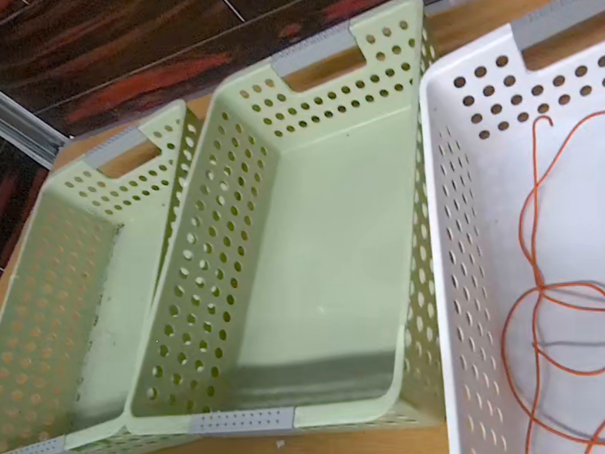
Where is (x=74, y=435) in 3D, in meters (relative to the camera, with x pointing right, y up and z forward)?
(-0.154, -0.139, 0.390)

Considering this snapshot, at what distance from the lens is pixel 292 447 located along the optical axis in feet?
1.21

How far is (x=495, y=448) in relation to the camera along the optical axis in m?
0.24

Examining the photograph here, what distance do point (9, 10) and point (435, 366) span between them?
676mm

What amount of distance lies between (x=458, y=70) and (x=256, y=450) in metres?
0.29

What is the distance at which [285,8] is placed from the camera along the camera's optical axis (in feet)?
2.00

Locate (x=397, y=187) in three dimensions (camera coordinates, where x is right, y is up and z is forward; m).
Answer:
(0.081, 0.029, 0.423)

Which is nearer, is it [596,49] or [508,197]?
[596,49]

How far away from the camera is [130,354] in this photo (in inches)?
21.33

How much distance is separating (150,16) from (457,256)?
51.5cm

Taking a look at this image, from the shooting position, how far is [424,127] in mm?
317

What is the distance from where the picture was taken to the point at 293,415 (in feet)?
0.91

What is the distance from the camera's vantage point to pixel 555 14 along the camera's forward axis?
0.981 feet

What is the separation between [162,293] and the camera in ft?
1.34

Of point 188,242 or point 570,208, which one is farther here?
point 188,242

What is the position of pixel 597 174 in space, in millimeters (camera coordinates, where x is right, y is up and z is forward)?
(193, 33, 312)

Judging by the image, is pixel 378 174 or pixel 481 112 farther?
pixel 378 174

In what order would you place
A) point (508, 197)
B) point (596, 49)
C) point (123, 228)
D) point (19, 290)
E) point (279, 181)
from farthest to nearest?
1. point (123, 228)
2. point (19, 290)
3. point (279, 181)
4. point (508, 197)
5. point (596, 49)

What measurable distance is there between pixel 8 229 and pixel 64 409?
0.45 m

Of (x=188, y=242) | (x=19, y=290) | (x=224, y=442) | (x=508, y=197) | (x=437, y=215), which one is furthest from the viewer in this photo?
(x=19, y=290)

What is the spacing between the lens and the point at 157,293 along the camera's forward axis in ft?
1.34

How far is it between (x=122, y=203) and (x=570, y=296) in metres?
0.51

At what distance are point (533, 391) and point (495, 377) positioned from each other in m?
0.03
